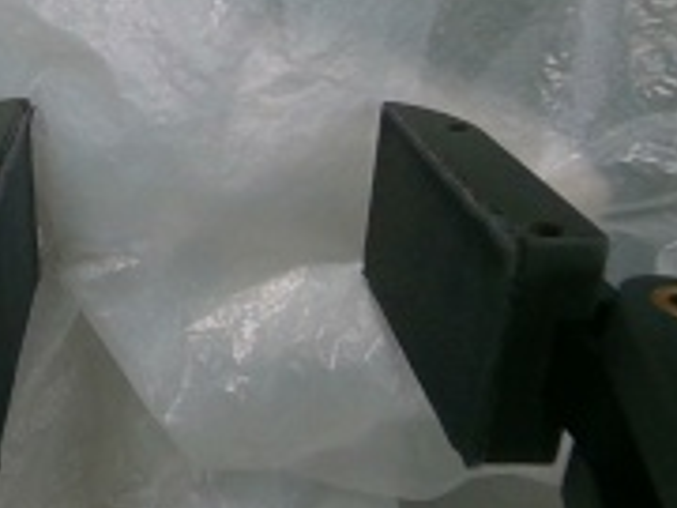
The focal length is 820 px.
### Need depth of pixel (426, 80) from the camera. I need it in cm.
13.1 centimeters from the camera.

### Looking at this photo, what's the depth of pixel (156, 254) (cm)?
The depth is 11.5 centimeters.

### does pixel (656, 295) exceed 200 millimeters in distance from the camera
No.

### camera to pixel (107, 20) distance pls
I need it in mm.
Somewhere near 110 millimeters.

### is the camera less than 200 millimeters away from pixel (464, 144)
Yes.

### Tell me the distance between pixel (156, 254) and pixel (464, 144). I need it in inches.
The distance is about 1.7 inches.

